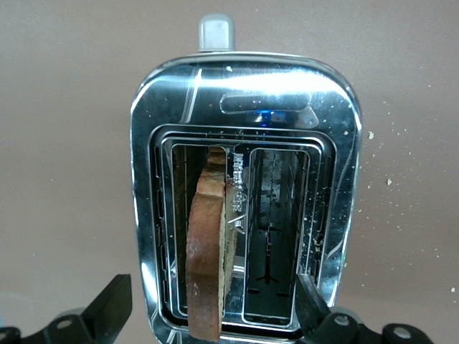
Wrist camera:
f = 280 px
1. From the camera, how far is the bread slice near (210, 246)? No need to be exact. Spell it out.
fifteen centimetres
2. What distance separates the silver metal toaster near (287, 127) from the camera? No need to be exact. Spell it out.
seventeen centimetres
